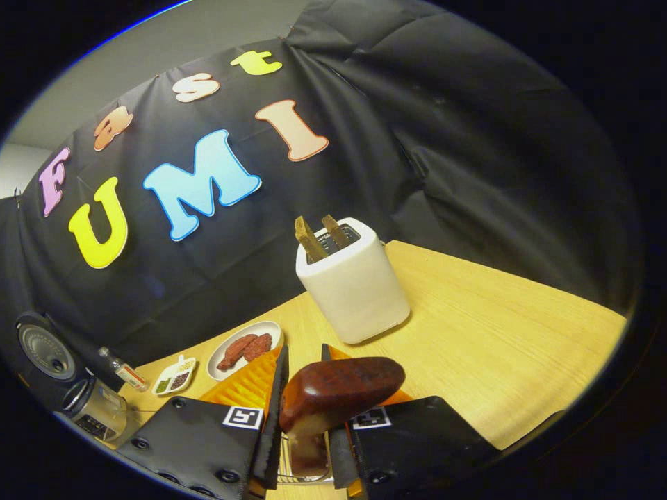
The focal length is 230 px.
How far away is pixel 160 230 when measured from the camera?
57.1 cm

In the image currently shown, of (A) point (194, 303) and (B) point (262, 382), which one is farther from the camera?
(A) point (194, 303)

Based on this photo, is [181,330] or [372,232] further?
[181,330]

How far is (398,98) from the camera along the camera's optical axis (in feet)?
1.917

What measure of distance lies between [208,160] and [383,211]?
2.199ft

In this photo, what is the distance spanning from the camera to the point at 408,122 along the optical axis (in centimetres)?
63.0

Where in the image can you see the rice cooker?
(93,410)

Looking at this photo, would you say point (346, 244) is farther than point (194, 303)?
No

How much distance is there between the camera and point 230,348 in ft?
1.429

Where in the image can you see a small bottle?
(123,375)

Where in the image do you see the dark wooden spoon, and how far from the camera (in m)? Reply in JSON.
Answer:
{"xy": [339, 392], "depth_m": 0.051}

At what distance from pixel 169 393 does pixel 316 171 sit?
0.884m

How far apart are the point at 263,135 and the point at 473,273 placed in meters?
0.782

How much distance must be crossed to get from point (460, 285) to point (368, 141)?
66.9 cm

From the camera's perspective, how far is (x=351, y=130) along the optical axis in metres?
0.734

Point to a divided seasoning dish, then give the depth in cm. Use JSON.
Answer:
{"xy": [174, 375], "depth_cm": 38.5}

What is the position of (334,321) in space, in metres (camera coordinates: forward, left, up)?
(0.306, -0.003, -0.116)

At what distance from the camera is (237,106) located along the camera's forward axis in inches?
24.60

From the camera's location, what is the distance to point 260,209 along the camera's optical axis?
26.89 inches

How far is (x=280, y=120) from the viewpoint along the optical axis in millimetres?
681

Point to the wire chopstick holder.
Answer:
(294, 473)

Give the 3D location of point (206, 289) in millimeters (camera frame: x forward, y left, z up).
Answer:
(637, 417, -147)

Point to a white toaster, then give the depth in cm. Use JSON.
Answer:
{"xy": [354, 284], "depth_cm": 28.5}
